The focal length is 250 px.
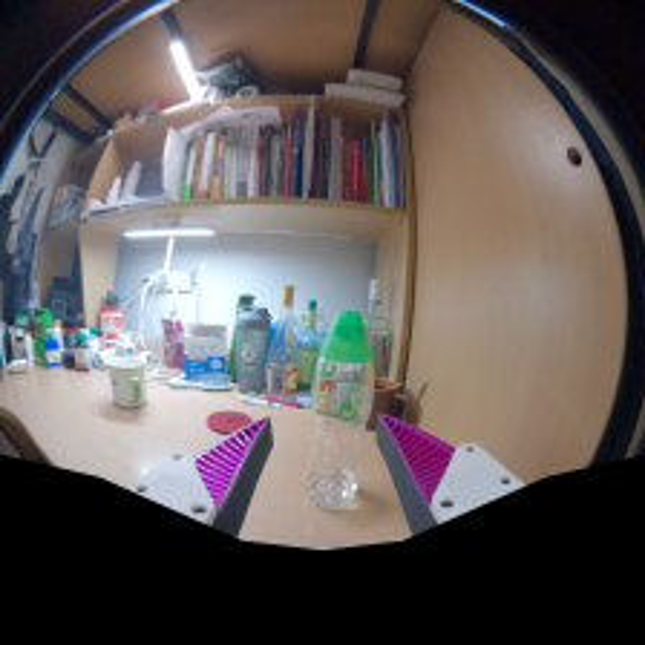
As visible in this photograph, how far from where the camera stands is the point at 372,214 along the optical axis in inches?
20.63

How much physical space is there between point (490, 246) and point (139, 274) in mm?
1121

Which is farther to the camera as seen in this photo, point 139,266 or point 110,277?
point 139,266

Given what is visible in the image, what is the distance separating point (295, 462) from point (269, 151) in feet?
2.23

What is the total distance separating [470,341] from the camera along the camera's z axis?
0.32 metres

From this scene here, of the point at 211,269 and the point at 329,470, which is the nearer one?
the point at 329,470

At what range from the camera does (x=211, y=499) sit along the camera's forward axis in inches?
2.50

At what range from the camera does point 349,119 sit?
54.4 centimetres

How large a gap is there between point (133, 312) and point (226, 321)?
16.82 inches

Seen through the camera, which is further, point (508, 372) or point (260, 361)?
point (260, 361)

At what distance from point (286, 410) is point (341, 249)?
0.59 m

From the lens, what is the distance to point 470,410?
291 mm

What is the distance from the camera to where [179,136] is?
480mm

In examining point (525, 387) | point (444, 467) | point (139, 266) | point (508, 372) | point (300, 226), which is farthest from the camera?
point (139, 266)

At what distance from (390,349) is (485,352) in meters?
0.33

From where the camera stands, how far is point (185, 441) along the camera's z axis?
0.33 m

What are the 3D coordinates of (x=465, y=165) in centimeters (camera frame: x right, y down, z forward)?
(22.9, -25.0, 29.6)

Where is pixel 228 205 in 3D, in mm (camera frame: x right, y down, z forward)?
(-210, -258, 495)

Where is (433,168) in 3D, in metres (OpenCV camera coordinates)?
(0.226, -0.312, 0.408)

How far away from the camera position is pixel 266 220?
61.1 cm

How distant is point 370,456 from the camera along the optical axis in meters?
0.36

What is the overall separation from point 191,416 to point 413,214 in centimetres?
64.4

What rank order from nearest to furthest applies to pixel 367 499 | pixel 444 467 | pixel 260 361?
pixel 444 467, pixel 367 499, pixel 260 361
